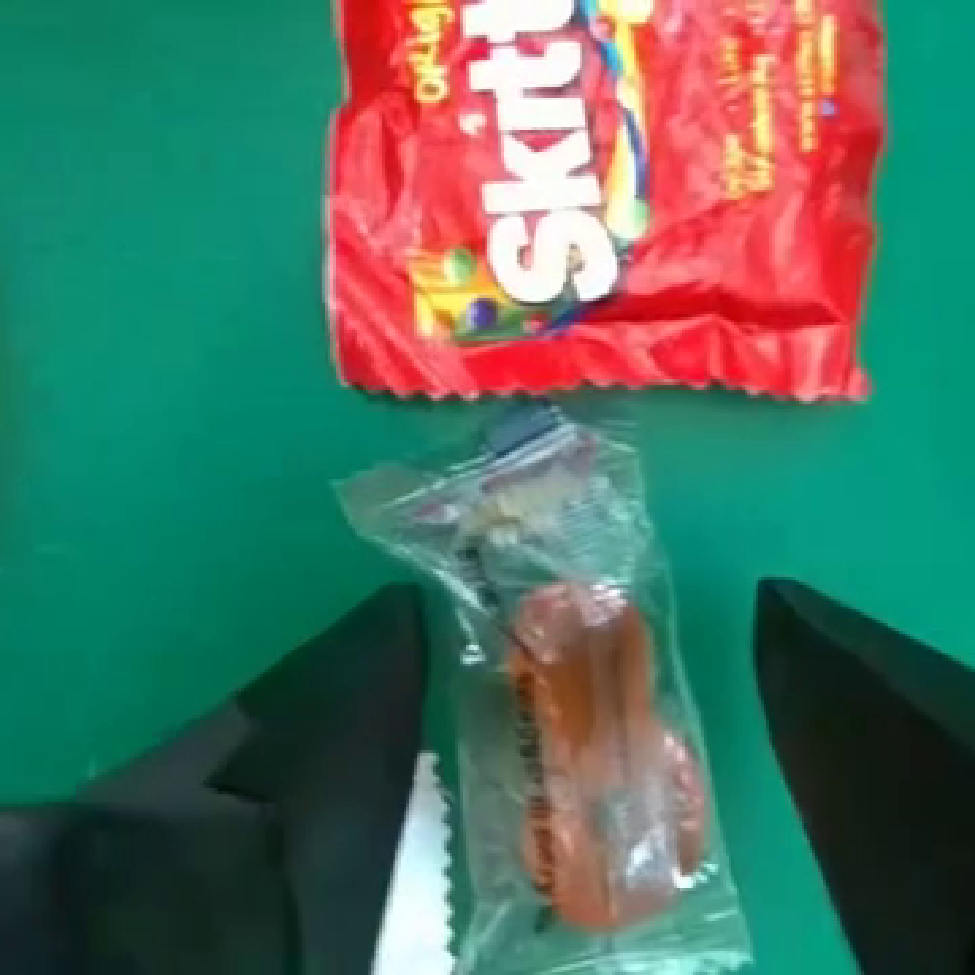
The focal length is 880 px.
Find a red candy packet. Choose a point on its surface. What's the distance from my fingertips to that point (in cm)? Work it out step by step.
Where the fingertips would meet: at (582, 634), depth ≈ 10.9 cm
Red candy packet: at (602, 153), depth ≈ 10.3 cm
Ahead = object depth - fingertip depth = 10.3 - 10.9 = -0.6 cm
Right of the fingertips ≈ 0.2 cm
Down from the fingertips ≈ -5.7 cm
Distance = √(ahead² + right² + down²) = √((-0.6)² + 0.2² + (-5.7)²) = 5.7 cm
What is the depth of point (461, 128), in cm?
10.2
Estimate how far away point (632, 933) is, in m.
0.108
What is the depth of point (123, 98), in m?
0.101
